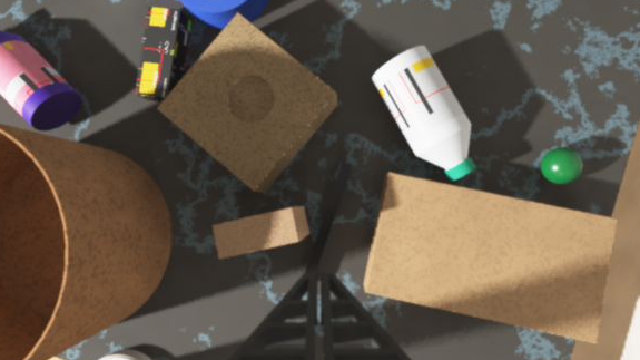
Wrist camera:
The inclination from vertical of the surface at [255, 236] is 90 degrees.
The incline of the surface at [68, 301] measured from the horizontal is 90 degrees.
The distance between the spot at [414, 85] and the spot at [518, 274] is 22 centimeters.
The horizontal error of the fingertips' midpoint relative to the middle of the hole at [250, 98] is 17 centimeters.
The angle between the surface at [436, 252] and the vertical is 90 degrees.
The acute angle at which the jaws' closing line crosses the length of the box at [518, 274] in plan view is 12 degrees.
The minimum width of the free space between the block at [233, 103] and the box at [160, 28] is 1 centimeter.
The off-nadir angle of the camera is 5 degrees.
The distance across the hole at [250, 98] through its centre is 5 centimeters.
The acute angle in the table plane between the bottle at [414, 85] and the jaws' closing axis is 61 degrees.
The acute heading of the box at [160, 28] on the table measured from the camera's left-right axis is 83 degrees.
